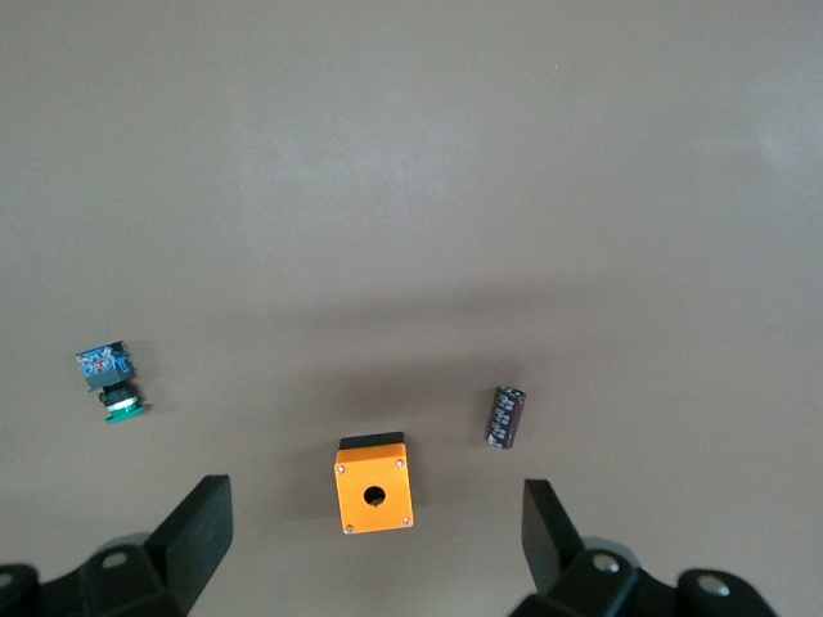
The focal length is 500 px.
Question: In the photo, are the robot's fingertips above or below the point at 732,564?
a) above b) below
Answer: a

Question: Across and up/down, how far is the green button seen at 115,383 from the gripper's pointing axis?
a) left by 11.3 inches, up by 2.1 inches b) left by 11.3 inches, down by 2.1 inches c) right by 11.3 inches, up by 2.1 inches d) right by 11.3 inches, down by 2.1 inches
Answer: b

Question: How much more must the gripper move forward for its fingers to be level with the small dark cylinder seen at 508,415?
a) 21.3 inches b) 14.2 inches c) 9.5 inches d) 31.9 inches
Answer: b

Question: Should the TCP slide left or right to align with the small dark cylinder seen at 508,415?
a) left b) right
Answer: b

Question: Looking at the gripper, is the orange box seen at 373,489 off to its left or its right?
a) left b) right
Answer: a

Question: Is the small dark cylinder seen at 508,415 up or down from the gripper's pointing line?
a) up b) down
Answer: b

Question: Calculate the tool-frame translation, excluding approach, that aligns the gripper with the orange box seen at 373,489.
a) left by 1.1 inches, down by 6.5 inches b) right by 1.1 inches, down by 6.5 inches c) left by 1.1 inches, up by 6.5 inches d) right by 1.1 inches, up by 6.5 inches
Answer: a

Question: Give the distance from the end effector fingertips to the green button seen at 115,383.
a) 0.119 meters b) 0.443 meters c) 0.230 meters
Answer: b

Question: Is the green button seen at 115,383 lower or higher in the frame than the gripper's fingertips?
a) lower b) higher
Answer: b

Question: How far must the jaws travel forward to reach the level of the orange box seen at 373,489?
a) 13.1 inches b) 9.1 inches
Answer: a

